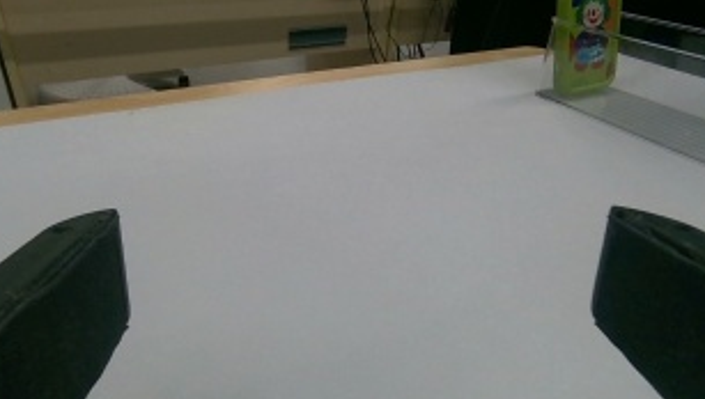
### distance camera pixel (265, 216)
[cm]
28.4 cm

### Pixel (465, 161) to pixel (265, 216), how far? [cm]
15.9 cm

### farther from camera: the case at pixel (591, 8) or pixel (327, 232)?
the case at pixel (591, 8)

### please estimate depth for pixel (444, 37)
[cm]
187.5 cm

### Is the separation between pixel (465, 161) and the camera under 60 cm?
yes

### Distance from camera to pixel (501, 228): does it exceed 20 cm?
yes

